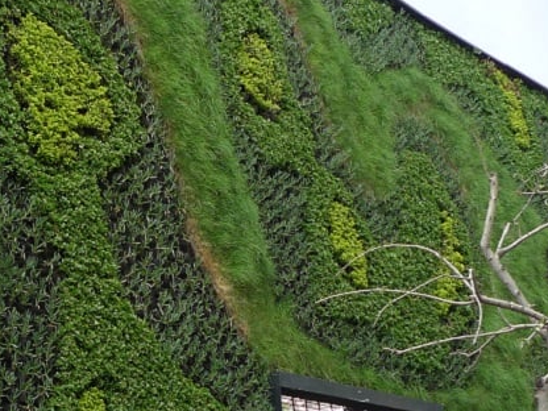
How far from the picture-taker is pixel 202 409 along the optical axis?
366 inches

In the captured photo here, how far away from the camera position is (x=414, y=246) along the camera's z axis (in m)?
11.8

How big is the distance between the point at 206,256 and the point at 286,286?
3.95 ft

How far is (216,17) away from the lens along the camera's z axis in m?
11.4

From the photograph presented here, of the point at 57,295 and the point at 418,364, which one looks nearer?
the point at 57,295

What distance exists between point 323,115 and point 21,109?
4.50 metres

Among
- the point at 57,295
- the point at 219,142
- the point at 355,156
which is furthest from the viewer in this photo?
the point at 355,156

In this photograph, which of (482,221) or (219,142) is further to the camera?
(482,221)

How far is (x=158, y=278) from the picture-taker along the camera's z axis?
30.9 ft

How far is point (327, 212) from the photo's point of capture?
11.8m

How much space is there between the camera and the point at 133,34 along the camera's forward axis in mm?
10203

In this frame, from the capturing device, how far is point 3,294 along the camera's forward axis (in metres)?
7.98

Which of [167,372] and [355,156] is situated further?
[355,156]

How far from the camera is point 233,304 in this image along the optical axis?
1011cm

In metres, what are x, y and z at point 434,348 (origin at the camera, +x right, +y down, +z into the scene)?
(1.74, 1.58, 12.74)

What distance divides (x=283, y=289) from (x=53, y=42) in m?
3.29

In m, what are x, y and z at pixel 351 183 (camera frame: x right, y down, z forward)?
(0.81, -0.23, 12.46)

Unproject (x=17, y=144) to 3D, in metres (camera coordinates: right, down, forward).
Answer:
(-1.96, -0.48, 8.53)

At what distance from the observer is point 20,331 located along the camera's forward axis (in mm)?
8014

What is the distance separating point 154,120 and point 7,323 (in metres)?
2.77

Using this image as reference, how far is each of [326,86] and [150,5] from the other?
284 centimetres

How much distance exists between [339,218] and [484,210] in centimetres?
343

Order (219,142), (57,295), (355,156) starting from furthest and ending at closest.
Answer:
(355,156), (219,142), (57,295)
